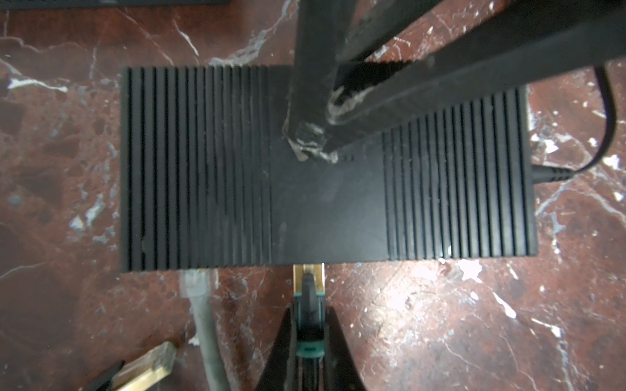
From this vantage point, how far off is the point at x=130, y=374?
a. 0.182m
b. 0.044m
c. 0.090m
c

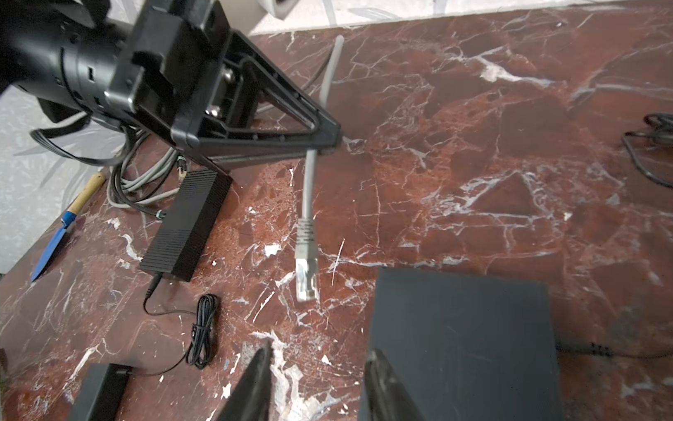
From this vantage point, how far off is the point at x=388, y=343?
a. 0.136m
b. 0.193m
b

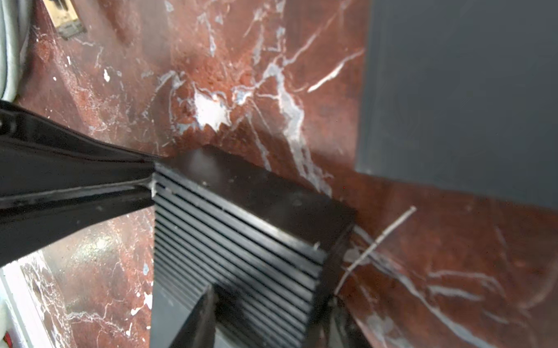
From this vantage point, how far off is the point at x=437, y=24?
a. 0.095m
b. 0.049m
b

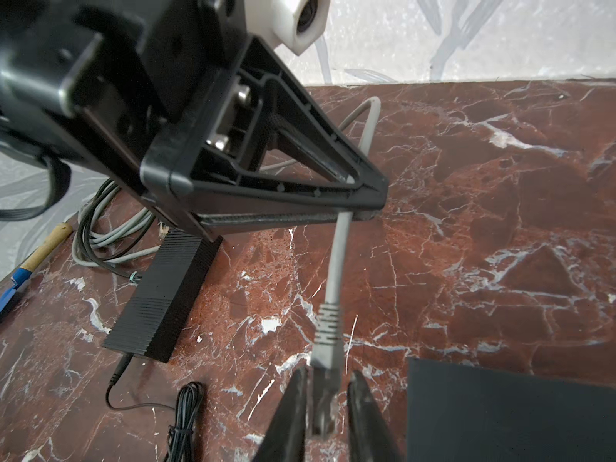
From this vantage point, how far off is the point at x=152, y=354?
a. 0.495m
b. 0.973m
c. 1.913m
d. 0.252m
d

